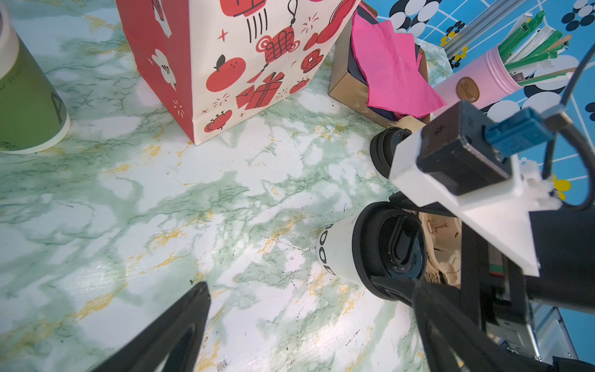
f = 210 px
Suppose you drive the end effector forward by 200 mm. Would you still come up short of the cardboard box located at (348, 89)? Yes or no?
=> Yes.
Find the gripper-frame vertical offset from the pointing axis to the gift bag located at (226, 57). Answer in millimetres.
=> up 90
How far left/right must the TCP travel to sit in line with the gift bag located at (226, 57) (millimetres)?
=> left 63
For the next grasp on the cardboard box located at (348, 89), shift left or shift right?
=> right
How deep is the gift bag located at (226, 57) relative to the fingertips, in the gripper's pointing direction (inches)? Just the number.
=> 4.8
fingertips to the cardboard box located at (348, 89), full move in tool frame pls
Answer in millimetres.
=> right 71, up 45, forward 323
